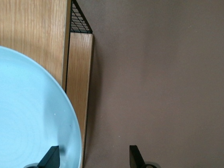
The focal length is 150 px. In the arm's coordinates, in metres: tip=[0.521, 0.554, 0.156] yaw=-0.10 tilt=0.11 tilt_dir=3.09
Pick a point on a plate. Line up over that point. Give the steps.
Plate: pixel (16, 118)
Going straight down, the gripper lands at: (106, 114)
Offset right in the image ≈ -0.075 m
Offset up in the image ≈ 0.040 m, ignoring height (the point only appears below the landing spot because of the viewpoint)
Image right, in the arm's axes = (cos(yaw), sin(yaw)) = (cos(-0.10), sin(-0.10)) = (0.995, -0.100)
Image up, in the arm's axes = (-sin(yaw), cos(yaw)) = (0.100, 0.995)
Move = offset right * image right + offset up * image up = -0.075 * (0.995, -0.100) + 0.040 * (0.100, 0.995) = (-0.071, 0.047) m
New position = tip + move = (0.521, 0.554) + (-0.071, 0.047) = (0.450, 0.601) m
Distance to move = sqrt((-0.071)^2 + 0.047^2) = 0.085 m
Already lined up (within 0.02 m)? 0.085 >= 0.02, so no
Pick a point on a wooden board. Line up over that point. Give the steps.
Wooden board: pixel (20, 32)
Going straight down, the gripper lands at: (106, 114)
Offset right in the image ≈ -0.066 m
Offset up in the image ≈ 0.123 m
Image right, in the arm's axes = (cos(yaw), sin(yaw)) = (cos(-0.10), sin(-0.10)) = (0.995, -0.100)
Image up, in the arm's axes = (-sin(yaw), cos(yaw)) = (0.100, 0.995)
Move = offset right * image right + offset up * image up = -0.066 * (0.995, -0.100) + 0.123 * (0.100, 0.995) = (-0.053, 0.129) m
New position = tip + move = (0.521, 0.554) + (-0.053, 0.129) = (0.468, 0.683) m
Distance to move = sqrt((-0.053)^2 + 0.129^2) = 0.139 m
Already lined up (within 0.02 m)? 0.139 >= 0.02, so no
